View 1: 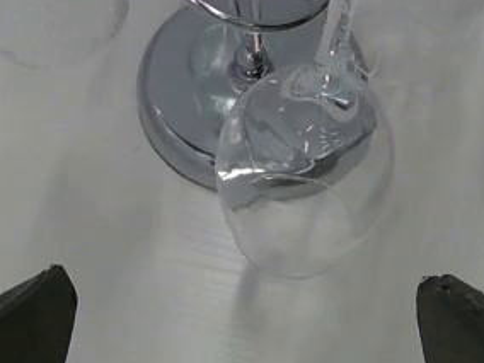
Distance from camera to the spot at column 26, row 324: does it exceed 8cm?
yes
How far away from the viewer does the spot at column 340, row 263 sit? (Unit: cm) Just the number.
38.2
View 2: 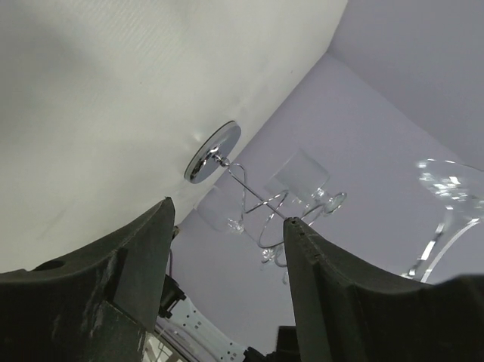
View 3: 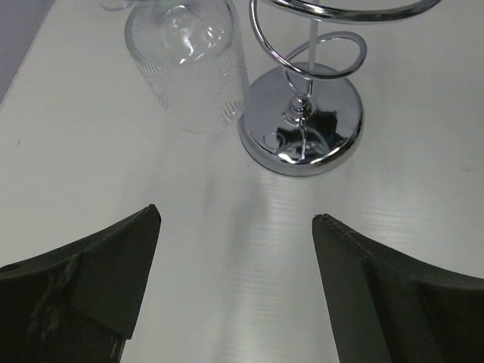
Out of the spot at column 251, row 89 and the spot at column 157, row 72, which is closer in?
spot at column 157, row 72
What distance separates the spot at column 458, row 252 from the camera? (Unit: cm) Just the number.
28.3
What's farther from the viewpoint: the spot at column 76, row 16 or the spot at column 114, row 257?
spot at column 76, row 16
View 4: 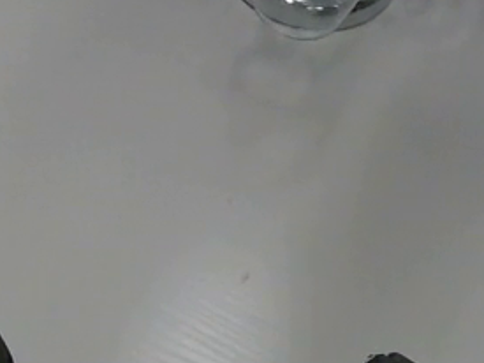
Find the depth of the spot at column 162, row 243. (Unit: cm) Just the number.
45.0
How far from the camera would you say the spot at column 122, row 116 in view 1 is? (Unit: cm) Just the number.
43.5
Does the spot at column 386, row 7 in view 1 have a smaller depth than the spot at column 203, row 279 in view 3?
no
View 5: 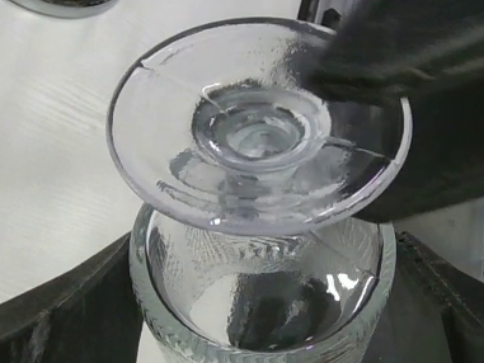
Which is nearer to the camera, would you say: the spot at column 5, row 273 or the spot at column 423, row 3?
spot at column 423, row 3
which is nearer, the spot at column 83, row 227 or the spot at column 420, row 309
spot at column 420, row 309
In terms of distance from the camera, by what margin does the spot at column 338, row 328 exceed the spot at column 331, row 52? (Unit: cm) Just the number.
2.8
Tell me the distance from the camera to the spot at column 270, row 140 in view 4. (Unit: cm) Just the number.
50.4
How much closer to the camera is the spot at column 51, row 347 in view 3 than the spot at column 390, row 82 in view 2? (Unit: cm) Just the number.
74.0
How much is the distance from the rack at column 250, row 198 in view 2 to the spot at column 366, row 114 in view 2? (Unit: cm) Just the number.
45.4
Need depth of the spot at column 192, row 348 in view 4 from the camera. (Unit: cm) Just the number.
41.6
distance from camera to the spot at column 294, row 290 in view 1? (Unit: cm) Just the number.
38.1
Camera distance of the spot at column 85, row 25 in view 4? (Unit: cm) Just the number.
53.6
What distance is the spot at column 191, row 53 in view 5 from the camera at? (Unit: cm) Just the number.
10.9
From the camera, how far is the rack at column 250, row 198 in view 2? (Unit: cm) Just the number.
96.1
